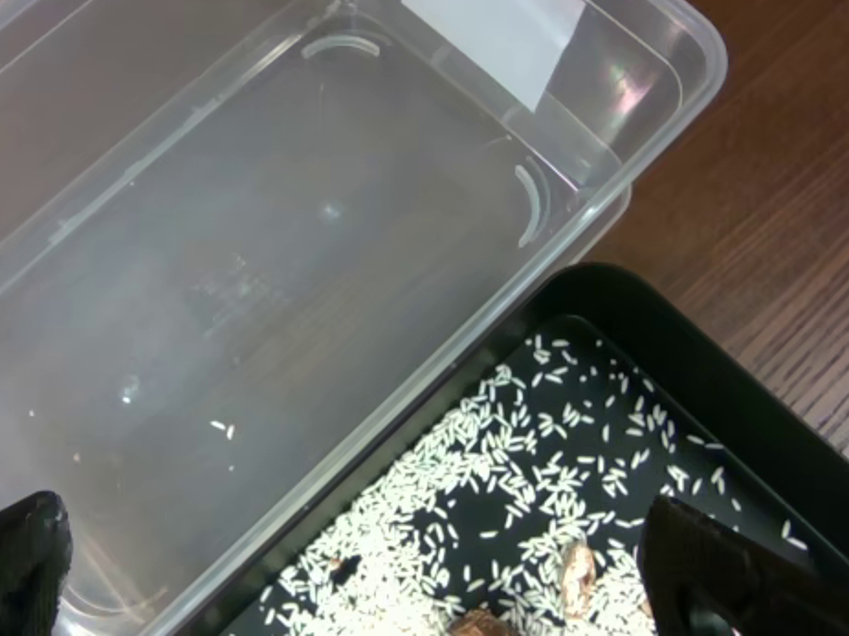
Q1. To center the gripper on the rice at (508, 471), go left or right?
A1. right

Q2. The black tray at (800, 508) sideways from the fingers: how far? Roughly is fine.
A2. right by 17 cm

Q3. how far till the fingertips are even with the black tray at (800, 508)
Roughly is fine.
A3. 10 cm

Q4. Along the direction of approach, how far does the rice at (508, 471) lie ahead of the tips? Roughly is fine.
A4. 12 cm

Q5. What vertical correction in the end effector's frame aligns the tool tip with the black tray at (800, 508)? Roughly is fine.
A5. down by 9 cm

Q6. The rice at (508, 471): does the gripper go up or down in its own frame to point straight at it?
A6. down

